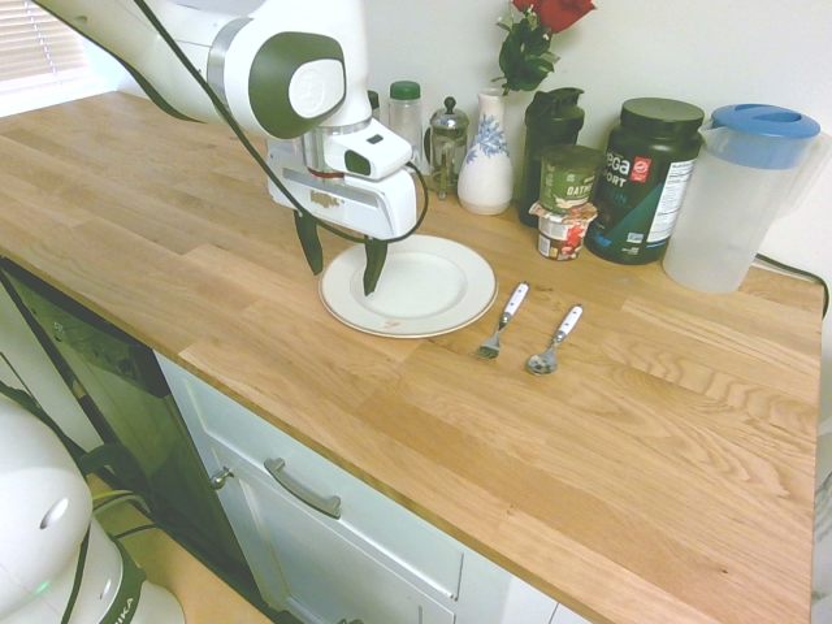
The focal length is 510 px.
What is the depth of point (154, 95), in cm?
46.8
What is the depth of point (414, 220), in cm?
57.9
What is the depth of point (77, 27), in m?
0.389
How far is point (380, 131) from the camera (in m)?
0.551
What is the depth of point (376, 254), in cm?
61.5
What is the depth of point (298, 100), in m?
0.425
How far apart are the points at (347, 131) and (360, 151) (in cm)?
2.6
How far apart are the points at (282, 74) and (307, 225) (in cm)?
25.6
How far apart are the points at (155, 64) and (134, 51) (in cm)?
1.9
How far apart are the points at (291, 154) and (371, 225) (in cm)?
12.4
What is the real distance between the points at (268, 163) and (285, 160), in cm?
3.1
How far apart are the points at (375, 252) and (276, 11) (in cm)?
26.6
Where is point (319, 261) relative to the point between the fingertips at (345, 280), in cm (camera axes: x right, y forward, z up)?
-3.5, 0.4, 2.5
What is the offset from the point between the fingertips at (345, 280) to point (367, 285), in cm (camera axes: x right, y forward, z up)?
3.3, -3.6, -0.9
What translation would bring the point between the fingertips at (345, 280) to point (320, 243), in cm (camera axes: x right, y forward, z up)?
-3.2, -0.8, 4.8
